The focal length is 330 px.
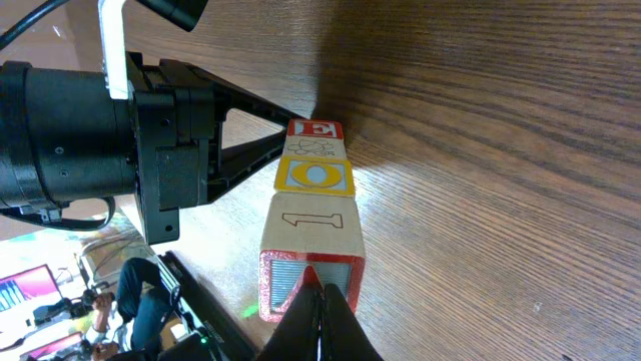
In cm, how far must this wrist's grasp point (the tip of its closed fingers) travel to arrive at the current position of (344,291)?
0.9

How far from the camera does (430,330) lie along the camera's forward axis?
187 millimetres

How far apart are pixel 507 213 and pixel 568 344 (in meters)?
0.06

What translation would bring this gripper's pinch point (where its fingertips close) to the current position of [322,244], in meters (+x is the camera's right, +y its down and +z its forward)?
(0.001, -0.016, 0.002)

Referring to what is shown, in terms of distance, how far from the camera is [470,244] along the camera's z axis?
15.5 centimetres

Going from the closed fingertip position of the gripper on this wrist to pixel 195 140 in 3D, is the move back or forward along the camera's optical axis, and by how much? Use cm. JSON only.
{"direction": "forward", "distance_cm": 3.5}

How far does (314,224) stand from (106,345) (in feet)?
5.82

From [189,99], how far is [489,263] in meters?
0.15

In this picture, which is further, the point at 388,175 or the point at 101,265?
the point at 101,265

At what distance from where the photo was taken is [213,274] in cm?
42.4

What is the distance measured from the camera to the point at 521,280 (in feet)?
0.47

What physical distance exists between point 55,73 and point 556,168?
0.661 feet

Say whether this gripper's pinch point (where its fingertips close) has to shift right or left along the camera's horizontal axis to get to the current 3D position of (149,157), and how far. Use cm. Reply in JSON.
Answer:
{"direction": "left", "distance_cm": 6.2}

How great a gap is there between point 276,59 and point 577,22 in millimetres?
164

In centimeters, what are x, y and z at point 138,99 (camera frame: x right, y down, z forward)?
(-6.1, -2.7, 11.1)

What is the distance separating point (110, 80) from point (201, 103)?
0.04 m

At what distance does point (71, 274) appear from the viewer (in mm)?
2037

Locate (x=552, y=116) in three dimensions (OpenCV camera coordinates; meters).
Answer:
(0.086, -0.023, 0.119)

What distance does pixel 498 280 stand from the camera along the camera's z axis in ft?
0.49

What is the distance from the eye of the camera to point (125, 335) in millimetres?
1546

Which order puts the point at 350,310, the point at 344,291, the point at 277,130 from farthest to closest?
the point at 277,130
the point at 344,291
the point at 350,310

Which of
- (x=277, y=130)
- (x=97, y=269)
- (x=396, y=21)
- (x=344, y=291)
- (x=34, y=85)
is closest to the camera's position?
(x=344, y=291)

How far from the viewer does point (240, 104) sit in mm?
163

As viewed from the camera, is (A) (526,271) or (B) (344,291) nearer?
(B) (344,291)

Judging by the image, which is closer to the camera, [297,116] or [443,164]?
[443,164]

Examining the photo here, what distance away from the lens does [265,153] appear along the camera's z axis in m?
0.19

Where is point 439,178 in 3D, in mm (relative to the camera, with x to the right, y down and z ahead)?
(59, 0, 158)
